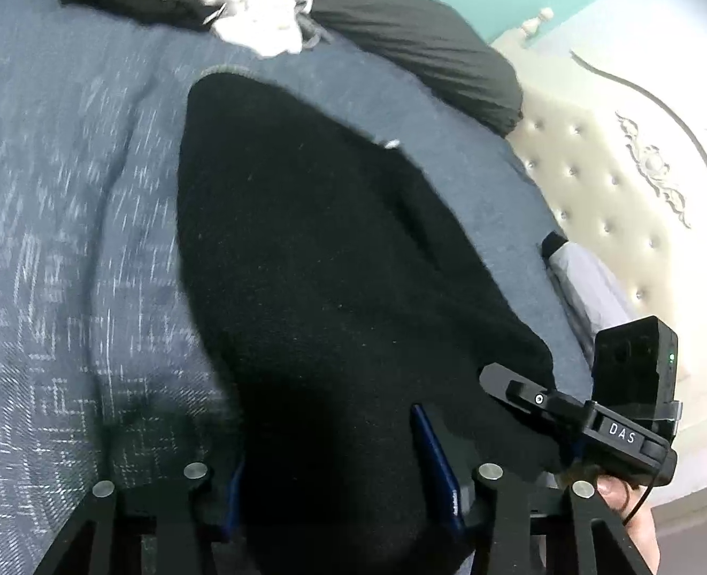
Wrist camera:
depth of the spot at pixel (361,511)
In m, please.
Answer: 0.089 m
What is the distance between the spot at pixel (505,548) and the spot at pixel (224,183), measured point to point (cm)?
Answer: 16.9 cm
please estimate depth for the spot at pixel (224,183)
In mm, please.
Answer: 145 mm
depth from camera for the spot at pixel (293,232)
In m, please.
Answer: 0.154 m
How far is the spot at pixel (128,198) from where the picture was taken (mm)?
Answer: 128 mm
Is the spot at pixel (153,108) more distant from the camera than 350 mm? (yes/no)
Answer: no
